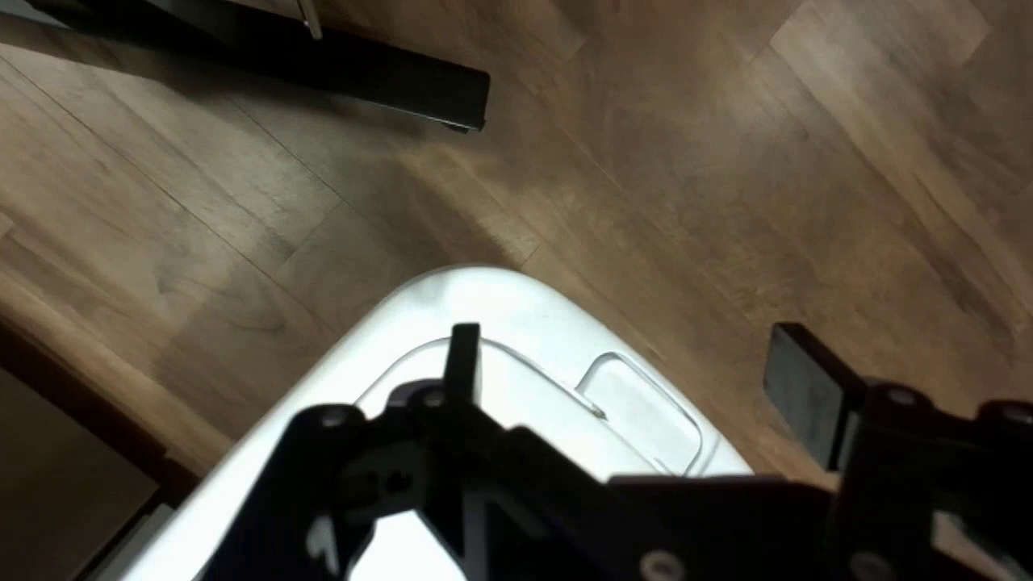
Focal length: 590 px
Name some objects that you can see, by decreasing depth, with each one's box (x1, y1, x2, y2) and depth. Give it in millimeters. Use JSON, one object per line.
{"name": "black metal furniture leg", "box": [0, 0, 490, 132], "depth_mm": 740}
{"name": "dark brown wooden cabinet", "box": [0, 369, 157, 581], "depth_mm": 597}

